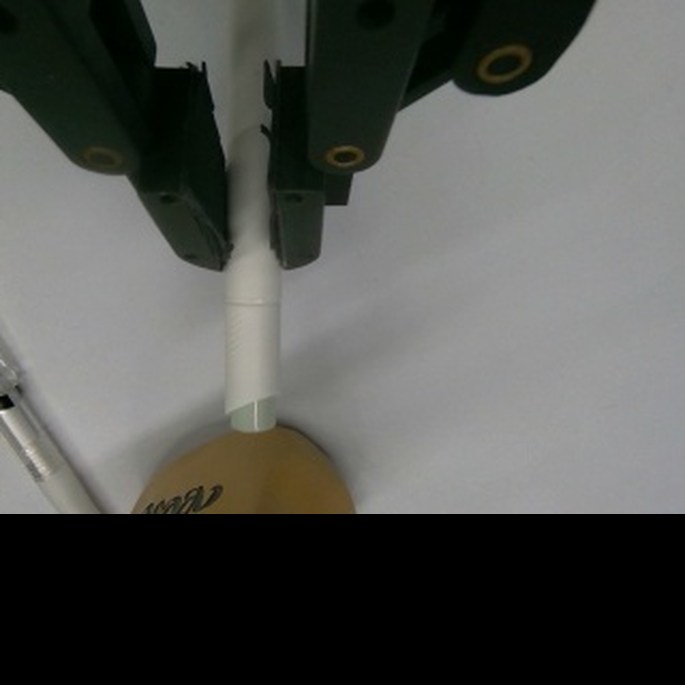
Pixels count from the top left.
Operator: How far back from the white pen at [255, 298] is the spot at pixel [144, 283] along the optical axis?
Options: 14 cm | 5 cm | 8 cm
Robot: 5 cm
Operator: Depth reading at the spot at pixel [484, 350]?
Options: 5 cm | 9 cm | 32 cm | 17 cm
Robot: 17 cm
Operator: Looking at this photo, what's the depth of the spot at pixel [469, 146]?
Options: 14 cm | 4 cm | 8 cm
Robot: 14 cm
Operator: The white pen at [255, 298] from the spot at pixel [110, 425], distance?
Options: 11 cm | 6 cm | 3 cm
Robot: 11 cm
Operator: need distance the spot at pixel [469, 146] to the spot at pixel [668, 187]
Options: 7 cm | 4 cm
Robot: 7 cm
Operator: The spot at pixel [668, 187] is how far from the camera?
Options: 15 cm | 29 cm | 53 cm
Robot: 15 cm
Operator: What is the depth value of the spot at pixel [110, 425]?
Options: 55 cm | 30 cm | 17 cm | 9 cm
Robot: 17 cm
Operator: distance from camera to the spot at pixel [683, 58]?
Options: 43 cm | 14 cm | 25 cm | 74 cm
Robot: 14 cm
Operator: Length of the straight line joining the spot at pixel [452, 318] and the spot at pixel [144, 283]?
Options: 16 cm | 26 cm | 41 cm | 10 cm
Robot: 10 cm
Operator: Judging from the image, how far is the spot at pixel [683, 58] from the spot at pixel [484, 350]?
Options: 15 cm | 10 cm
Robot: 10 cm
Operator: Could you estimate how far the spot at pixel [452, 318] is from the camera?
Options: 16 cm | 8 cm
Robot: 16 cm
